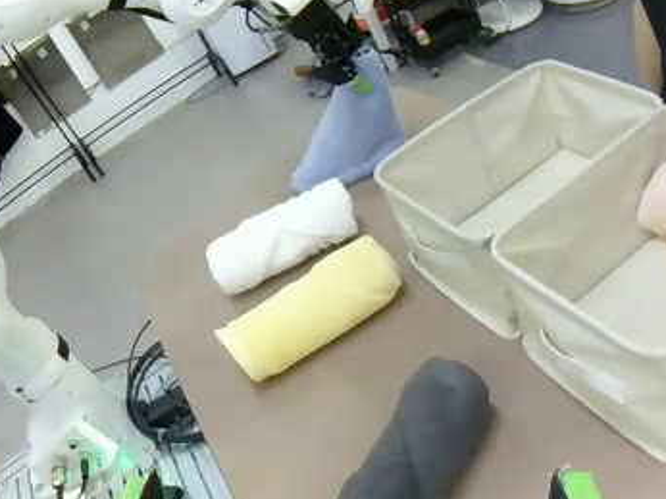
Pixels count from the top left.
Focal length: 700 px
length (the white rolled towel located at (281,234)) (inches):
8.3
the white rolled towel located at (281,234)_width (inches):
3.3
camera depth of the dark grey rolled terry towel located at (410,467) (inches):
22.7
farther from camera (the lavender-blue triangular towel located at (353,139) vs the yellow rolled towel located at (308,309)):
lavender-blue triangular towel
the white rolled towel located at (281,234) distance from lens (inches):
36.7
